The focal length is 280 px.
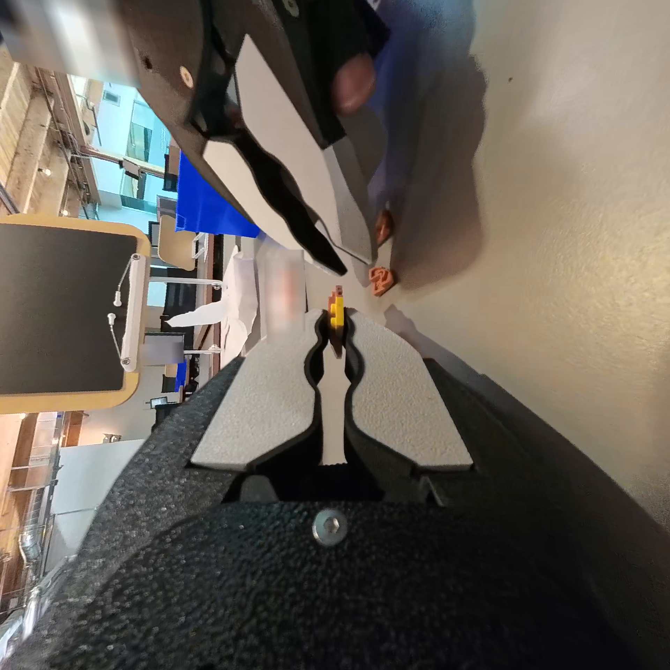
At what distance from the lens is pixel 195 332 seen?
2.243m

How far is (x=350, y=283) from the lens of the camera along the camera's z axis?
0.186 metres

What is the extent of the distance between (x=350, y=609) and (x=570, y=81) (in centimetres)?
14.3

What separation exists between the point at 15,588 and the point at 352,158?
7856 millimetres

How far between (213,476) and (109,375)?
1.798ft

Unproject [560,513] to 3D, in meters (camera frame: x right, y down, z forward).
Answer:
(0.065, 0.051, 0.081)

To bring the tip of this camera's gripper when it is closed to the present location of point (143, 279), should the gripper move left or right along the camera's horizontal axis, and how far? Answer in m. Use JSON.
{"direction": "left", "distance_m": 0.353}

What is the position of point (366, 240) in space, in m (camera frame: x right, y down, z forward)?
(0.015, -0.045, 0.133)

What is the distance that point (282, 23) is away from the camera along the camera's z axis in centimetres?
8.5

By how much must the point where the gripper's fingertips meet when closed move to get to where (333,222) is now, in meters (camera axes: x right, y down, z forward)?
(0.000, -0.040, -0.016)

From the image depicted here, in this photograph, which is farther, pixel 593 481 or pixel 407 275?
pixel 407 275

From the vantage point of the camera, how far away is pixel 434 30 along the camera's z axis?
0.135 meters

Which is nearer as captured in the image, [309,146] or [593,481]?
[593,481]

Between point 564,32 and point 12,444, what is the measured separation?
288.78 inches

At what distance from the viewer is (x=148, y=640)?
3.8 cm

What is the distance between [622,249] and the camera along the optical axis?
0.074 m

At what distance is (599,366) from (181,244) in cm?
220.9

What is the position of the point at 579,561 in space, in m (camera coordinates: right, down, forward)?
(0.067, 0.062, 0.077)

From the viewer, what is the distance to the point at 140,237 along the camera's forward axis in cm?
53.4

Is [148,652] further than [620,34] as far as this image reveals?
No

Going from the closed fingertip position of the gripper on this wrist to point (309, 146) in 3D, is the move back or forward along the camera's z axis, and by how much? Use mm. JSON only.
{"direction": "back", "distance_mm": 35}

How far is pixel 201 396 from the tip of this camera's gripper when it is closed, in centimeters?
7.9

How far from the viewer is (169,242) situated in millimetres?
1821

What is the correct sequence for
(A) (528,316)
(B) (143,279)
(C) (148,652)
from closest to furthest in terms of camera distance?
(C) (148,652)
(A) (528,316)
(B) (143,279)

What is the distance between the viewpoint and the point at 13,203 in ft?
12.763

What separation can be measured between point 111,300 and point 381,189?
538 mm

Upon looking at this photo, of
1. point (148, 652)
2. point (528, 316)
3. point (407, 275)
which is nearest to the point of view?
point (148, 652)
